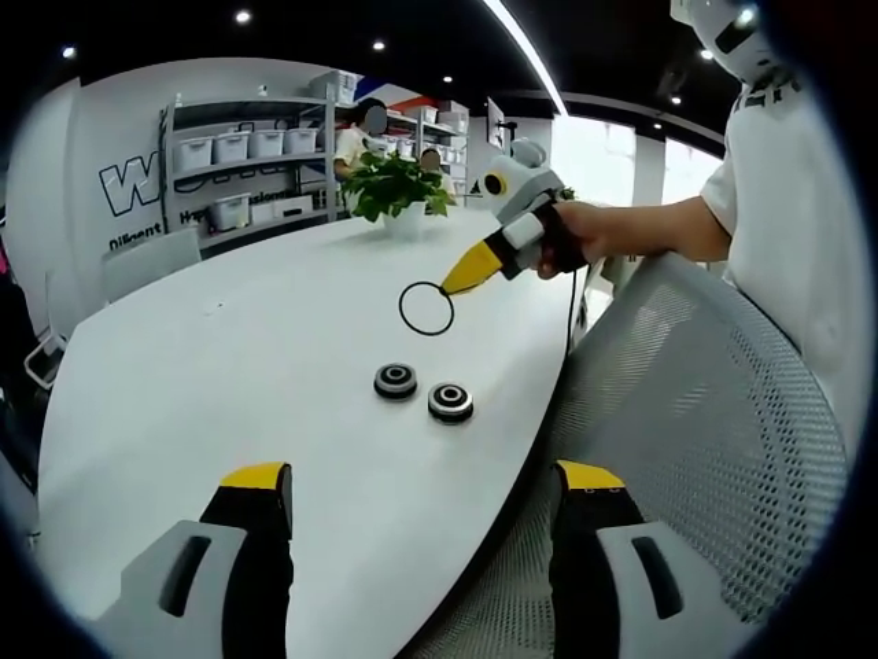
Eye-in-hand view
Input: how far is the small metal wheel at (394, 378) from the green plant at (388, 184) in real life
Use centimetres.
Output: About 75.2 centimetres.
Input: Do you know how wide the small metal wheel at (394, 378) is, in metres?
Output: About 0.040 metres.
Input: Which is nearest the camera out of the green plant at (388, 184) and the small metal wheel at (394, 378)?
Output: The small metal wheel.
